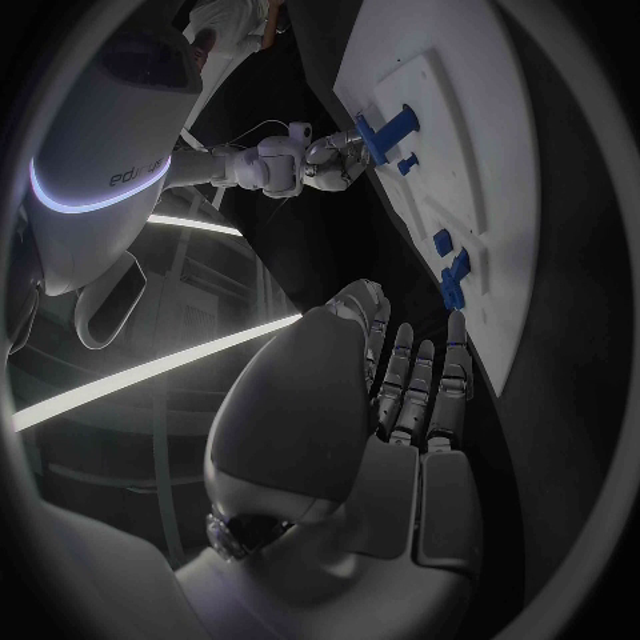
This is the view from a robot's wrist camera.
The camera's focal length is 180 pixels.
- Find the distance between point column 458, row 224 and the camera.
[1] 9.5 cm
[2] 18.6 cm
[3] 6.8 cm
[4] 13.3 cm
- 4
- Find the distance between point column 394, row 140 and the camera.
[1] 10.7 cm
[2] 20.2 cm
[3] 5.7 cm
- 1
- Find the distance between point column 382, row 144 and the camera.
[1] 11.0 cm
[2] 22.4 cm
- 1
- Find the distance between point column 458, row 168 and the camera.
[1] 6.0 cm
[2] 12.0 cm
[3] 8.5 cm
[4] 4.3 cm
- 3
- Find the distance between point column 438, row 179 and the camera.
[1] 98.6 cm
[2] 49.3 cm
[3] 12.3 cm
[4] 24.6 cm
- 3
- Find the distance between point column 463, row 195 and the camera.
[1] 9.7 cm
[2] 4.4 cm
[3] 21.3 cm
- 1
